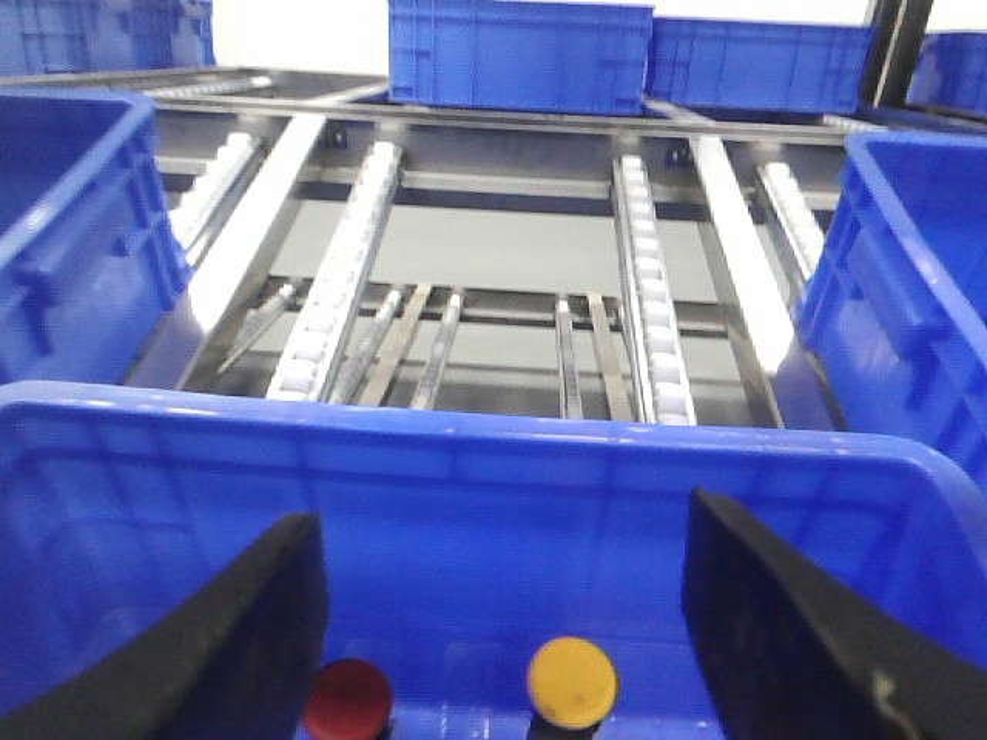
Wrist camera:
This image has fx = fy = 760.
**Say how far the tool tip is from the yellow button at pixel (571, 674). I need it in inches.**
9.7 in

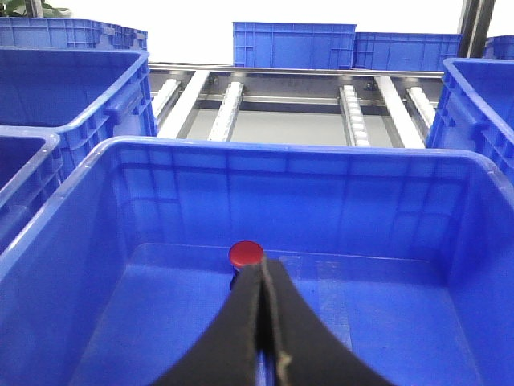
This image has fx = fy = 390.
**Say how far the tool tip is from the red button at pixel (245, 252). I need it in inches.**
12.5 in

